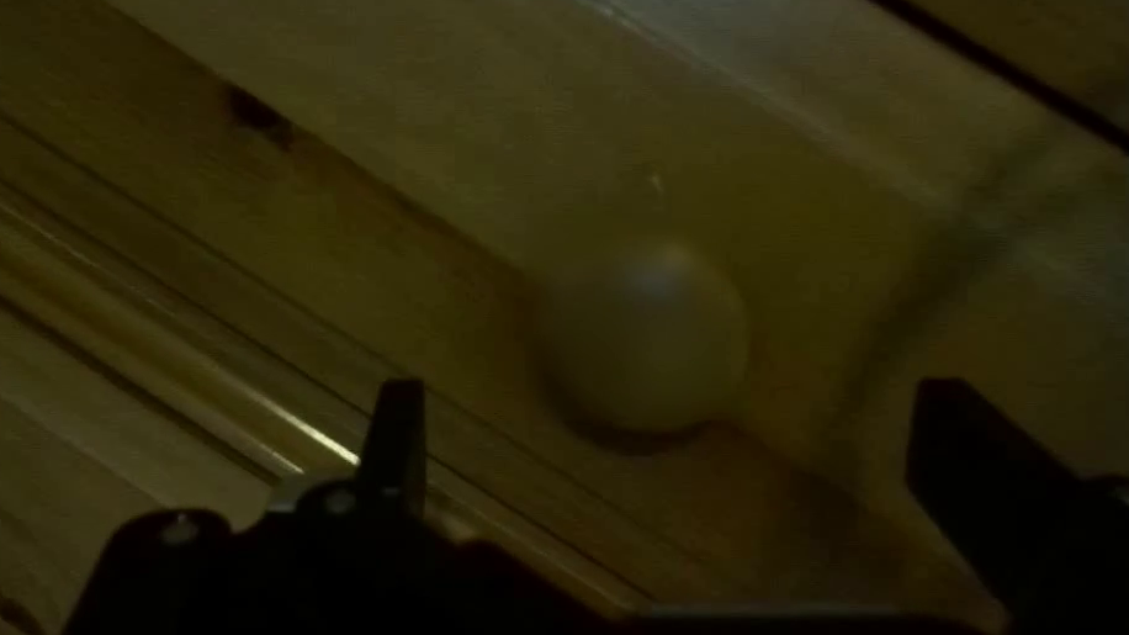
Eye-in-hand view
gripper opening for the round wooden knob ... 4.7cm
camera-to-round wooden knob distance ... 19.9cm
